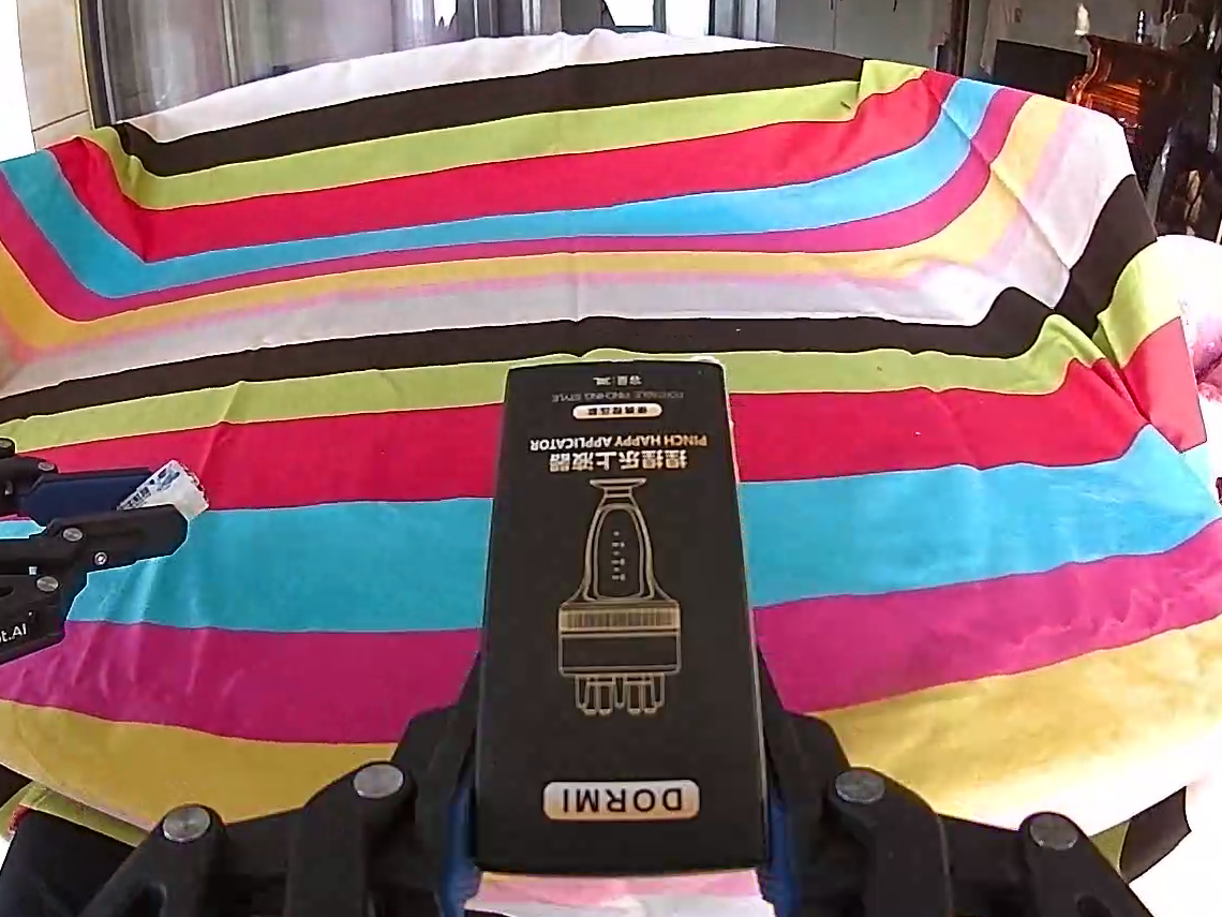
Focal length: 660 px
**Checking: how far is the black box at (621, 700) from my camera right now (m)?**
0.086

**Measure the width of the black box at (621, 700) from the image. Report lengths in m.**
0.038

